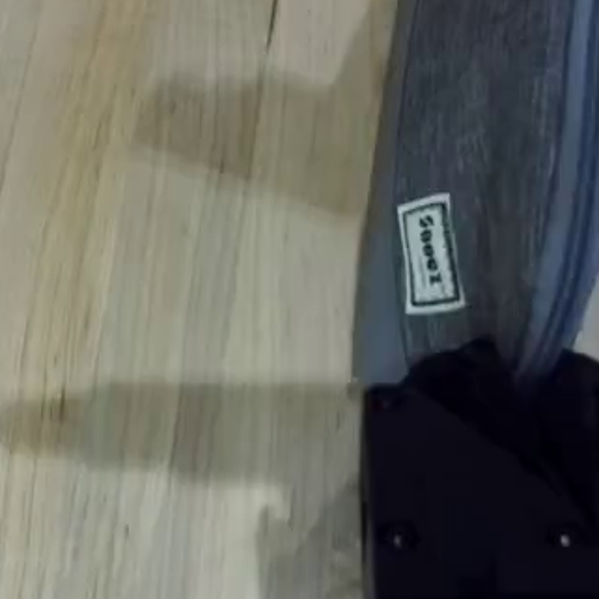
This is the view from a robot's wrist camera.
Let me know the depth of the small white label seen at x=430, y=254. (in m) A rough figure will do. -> 0.21 m.
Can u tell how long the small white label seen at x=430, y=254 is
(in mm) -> 37 mm.
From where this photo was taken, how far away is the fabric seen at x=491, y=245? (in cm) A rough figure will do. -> 20 cm.
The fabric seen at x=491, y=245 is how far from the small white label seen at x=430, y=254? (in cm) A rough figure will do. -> 2 cm.
